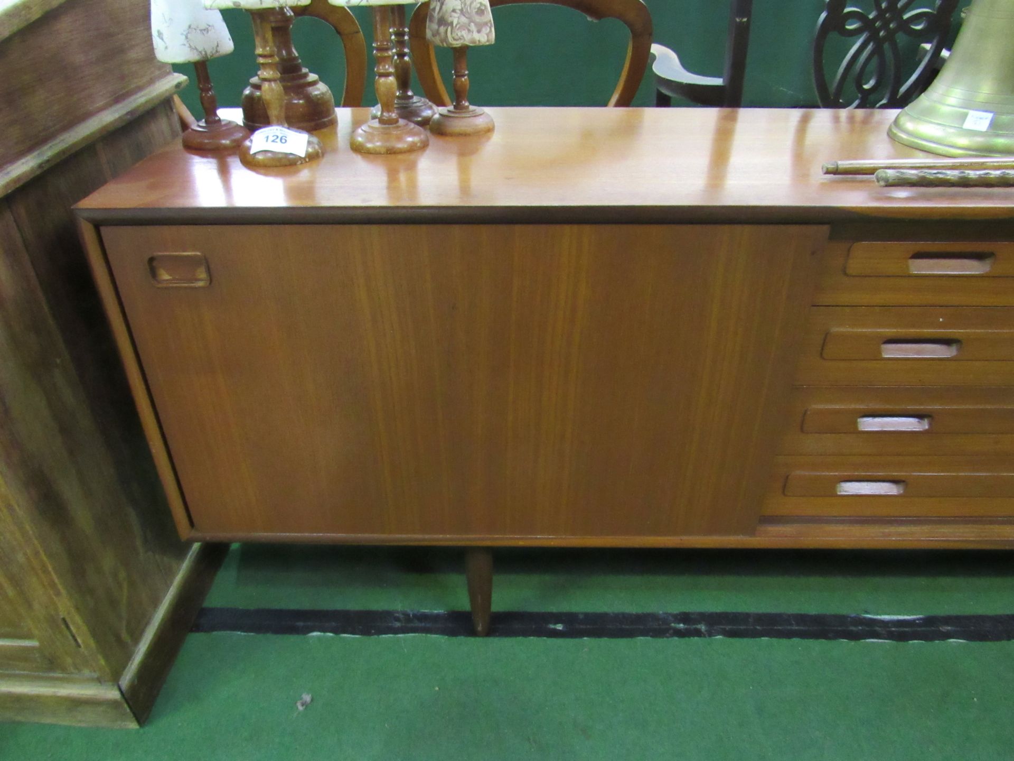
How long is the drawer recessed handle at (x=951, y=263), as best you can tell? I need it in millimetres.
89
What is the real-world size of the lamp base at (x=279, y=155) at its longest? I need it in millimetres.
90
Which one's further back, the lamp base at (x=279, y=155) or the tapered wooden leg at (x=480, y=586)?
tapered wooden leg
